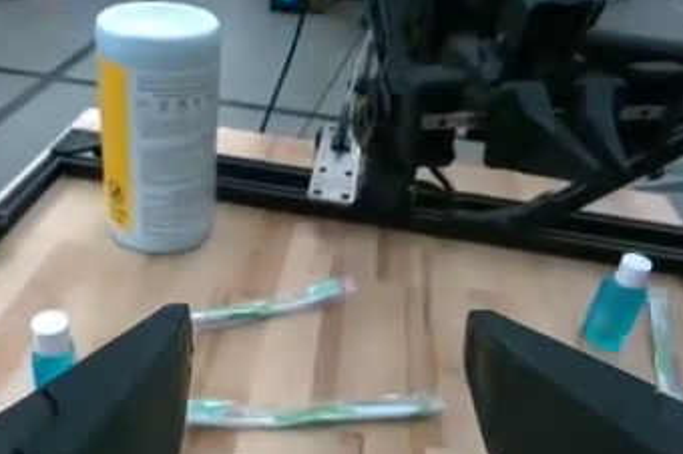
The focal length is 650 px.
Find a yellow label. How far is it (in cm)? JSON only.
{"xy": [115, 127], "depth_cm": 56.8}
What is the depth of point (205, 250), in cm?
63.8
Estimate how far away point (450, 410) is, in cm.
49.4
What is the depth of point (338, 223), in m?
0.698
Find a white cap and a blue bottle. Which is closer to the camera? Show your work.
White cap: pixel (53, 338), depth ≈ 40.7 cm
Blue bottle: pixel (615, 308), depth ≈ 54.3 cm
Comparison: 40.7 < 54.3
Closer to the camera: white cap
